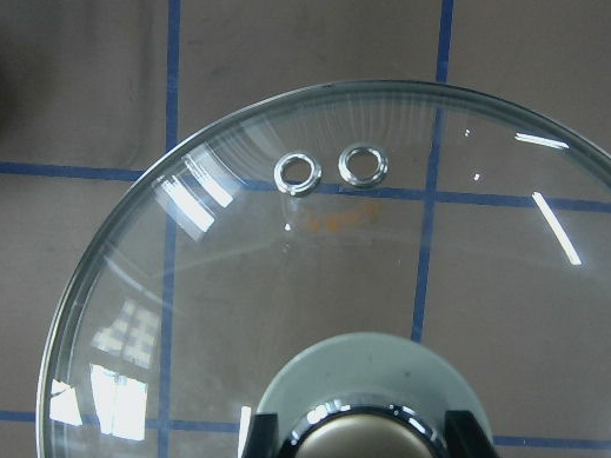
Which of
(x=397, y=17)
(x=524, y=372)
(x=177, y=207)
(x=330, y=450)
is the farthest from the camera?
(x=524, y=372)

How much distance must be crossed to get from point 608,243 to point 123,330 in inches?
17.16

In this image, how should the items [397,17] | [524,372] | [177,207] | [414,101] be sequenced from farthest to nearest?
[524,372]
[397,17]
[177,207]
[414,101]

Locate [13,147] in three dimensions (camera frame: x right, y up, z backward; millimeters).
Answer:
(-261, 73, -496)

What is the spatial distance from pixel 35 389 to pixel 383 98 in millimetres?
473

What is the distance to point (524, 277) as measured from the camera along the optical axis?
0.499m

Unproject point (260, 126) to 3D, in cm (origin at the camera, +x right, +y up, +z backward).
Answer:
(-1.8, 4.2, -22.6)

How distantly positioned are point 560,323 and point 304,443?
43.9 centimetres

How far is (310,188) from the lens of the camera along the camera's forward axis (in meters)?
0.267

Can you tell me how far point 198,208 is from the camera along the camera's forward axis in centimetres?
24.4

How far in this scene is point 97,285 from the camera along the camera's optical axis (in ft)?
0.726

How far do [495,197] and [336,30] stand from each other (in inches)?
8.08

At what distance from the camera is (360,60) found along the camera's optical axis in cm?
48.2

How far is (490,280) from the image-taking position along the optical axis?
0.502 metres

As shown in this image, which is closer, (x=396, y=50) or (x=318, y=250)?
(x=318, y=250)

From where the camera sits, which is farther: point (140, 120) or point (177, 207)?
point (140, 120)

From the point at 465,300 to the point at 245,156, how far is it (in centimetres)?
33.9

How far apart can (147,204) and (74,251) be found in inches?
12.57

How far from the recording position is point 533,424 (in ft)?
1.710

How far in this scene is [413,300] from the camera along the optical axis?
1.667ft

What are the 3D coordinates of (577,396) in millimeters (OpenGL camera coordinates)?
(261, -160, -509)

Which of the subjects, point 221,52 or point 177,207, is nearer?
point 177,207

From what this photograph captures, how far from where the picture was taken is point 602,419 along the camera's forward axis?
0.507m
